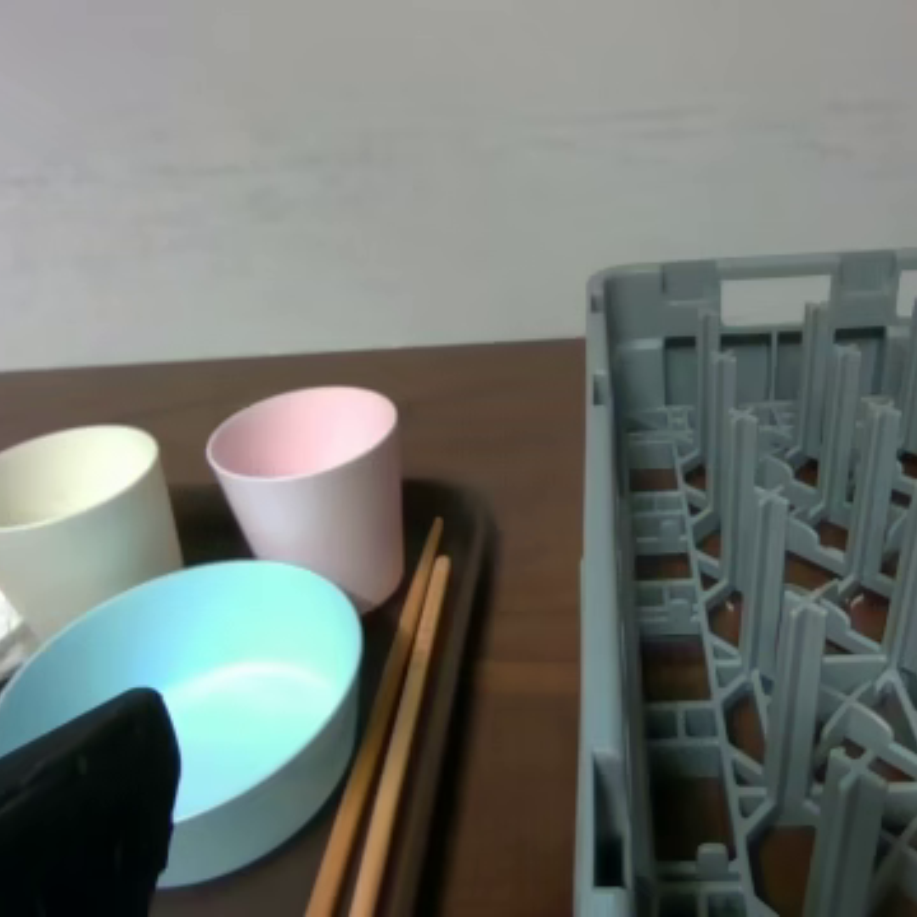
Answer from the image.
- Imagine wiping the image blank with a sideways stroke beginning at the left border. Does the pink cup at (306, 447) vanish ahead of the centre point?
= yes
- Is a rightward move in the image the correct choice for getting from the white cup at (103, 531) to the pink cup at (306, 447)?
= yes
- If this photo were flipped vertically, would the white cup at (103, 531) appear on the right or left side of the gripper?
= left
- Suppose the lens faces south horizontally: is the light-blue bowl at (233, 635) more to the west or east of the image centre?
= east
